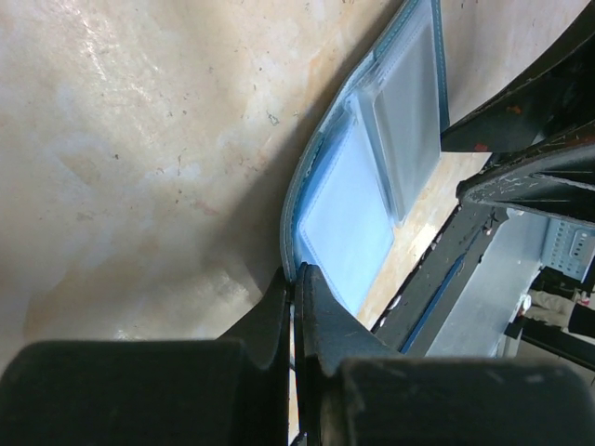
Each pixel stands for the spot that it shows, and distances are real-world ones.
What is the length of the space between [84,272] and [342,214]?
3.89 inches

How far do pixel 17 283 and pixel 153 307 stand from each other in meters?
0.040

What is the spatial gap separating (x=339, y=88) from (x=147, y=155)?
81mm

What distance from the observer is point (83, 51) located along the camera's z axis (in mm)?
89

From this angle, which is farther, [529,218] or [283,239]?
[529,218]

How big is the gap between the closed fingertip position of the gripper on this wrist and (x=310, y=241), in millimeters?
13

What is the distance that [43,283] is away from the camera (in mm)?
98

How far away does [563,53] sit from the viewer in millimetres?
208

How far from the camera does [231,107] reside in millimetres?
124

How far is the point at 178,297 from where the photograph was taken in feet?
0.433

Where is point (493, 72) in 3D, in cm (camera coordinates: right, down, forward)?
(14.5, -11.2, 29.5)

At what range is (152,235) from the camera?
11.7cm

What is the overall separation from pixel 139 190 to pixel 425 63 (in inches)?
5.75

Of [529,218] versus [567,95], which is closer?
[567,95]

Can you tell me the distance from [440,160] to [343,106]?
0.112 meters

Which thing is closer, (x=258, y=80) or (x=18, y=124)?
(x=18, y=124)

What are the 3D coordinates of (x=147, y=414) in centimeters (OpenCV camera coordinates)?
(-1.1, 1.5, 3.1)

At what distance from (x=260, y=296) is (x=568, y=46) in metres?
0.204

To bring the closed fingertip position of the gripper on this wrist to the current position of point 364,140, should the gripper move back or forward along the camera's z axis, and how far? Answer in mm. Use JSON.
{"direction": "forward", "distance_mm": 19}

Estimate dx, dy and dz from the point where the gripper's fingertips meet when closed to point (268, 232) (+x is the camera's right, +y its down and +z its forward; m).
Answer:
(-0.012, -0.016, 0.007)

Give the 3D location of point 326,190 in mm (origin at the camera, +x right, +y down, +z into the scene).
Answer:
(11, -12, 152)

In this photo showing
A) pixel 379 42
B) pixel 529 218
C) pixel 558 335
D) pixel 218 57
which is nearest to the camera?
pixel 218 57

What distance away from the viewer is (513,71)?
0.330 m

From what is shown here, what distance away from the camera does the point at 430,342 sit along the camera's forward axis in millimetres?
370

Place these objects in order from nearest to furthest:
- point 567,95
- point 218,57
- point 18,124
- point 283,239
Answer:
point 18,124
point 218,57
point 283,239
point 567,95

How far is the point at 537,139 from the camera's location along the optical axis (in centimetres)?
24.6

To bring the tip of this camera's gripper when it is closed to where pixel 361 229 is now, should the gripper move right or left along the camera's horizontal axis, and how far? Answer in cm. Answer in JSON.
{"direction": "right", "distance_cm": 2.8}
